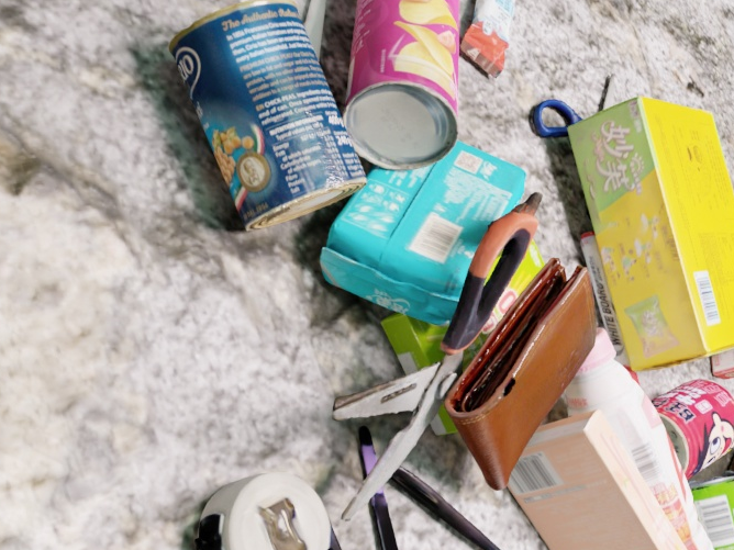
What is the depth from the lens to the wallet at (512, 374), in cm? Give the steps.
Opposite edges: (585, 268), (469, 450)
Real span across the line of sight ≈ 13.3 cm
Apparent span = sqrt((585 - 469)^2 + (450 - 268)^2) = 216 px
Focal length ≈ 1010 px
Distance from the camera = focal length * real span / apparent span = 1010 * 13.3 / 216 = 62.2 cm
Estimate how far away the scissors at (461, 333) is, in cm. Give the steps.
Opposite edges: (539, 193), (343, 521)
Real span across the line of sight ≈ 22.5 cm
Apparent span = sqrt((539 - 343)^2 + (521 - 193)^2) = 382 px
Distance from the camera = focal length * real span / apparent span = 1010 * 22.5 / 382 = 59.5 cm
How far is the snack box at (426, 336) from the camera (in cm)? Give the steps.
Opposite edges: (388, 343), (545, 262)
Real span across the line of sight ≈ 12.1 cm
Apparent span = sqrt((545 - 388)^2 + (343 - 262)^2) = 177 px
Distance from the camera = focal length * real span / apparent span = 1010 * 12.1 / 177 = 69.0 cm
